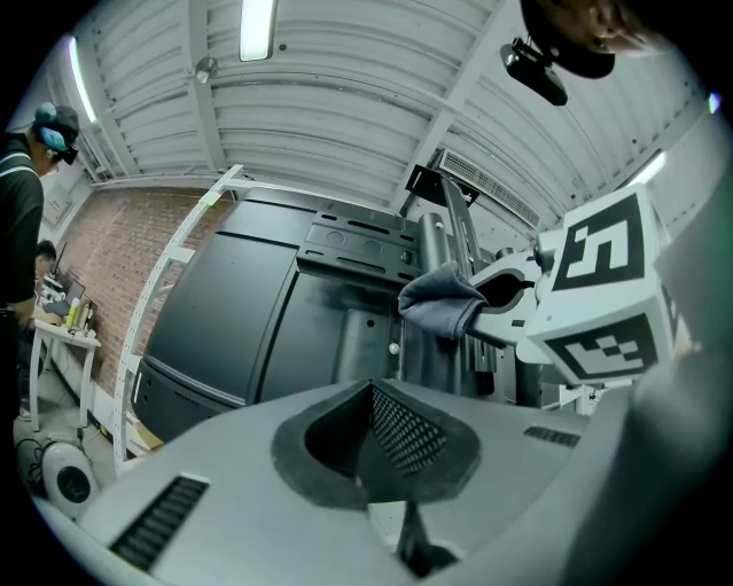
Q: Tell me the distance between the spot at pixel (361, 330) and the spot at pixel (489, 209). Answer in cm.
A: 174.1 cm.
Q: Estimate, in the real 3D scene, the distance from the spot at pixel (286, 142) to the spot at pixel (367, 325). Answer in cm.
A: 200.9 cm.
Q: Does the spot at pixel (361, 330) or the spot at pixel (489, 209) sit farther from the camera?
A: The spot at pixel (489, 209).
Q: Does the spot at pixel (287, 212) appear closer to the camera than the spot at pixel (356, 242) in this picture? Reply YES or NO.
A: NO.
Q: Let me know whether the spot at pixel (286, 142) is farther from the camera than 70 cm. Reply YES or NO.
A: YES.
Q: What distance separates the spot at pixel (367, 325) from the camera (cm)?
A: 28.9 cm.
Q: So how far away from us is the spot at pixel (523, 241) in this picture (cm)?
A: 144.6 cm.
